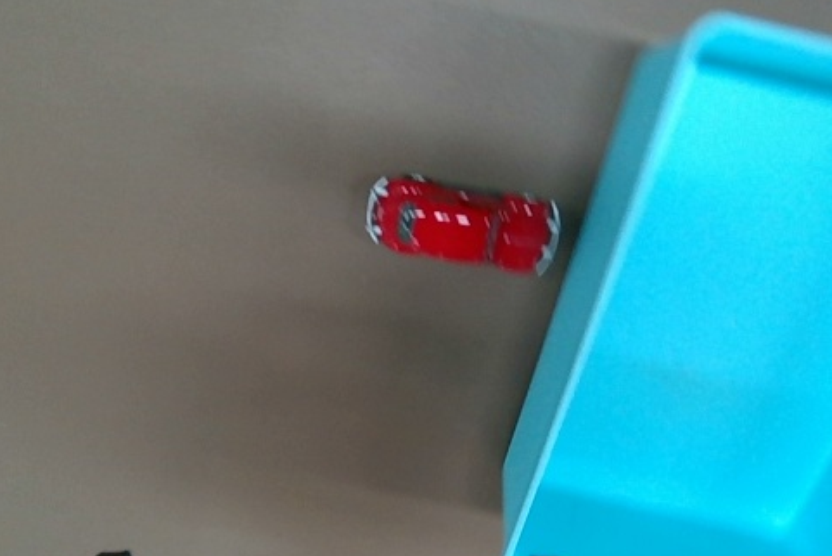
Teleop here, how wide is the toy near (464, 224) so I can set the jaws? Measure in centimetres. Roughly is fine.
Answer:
4 cm.
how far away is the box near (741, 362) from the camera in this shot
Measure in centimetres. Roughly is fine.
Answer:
45 cm.
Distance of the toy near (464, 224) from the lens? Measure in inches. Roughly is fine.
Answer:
15 in.
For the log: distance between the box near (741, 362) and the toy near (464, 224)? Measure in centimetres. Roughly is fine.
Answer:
22 cm.
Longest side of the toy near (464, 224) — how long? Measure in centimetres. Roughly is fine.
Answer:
12 cm.
